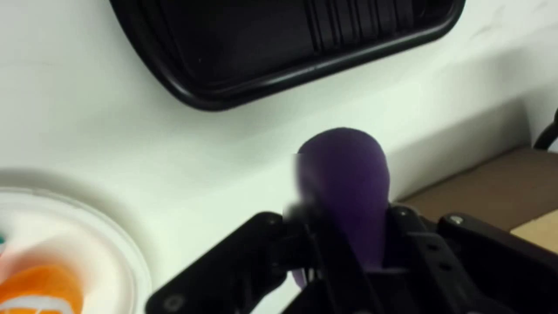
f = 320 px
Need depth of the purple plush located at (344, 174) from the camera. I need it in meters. ~0.125 m
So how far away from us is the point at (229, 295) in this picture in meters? ~0.088 m
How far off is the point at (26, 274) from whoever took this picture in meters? ~0.223 m
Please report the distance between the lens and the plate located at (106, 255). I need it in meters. ~0.247 m
